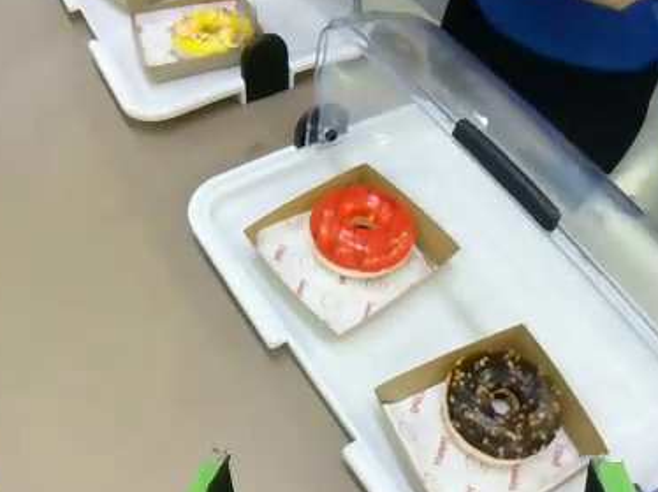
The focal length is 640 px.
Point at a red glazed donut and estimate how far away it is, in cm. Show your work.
Pixel: (363, 229)
Endpoints: (310, 231), (414, 231)
Apparent size = 414 - 310 = 104 px
Physical size ~ 9.0 cm
Depth = focal length * physical size / apparent size = 640 * 9.0 / 104 = 55.4 cm
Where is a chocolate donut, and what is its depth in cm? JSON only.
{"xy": [504, 405], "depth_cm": 48.3}
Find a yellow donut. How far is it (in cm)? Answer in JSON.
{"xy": [206, 32], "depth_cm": 67.6}
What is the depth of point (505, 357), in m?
0.498
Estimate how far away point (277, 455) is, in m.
0.464
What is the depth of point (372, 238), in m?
0.538
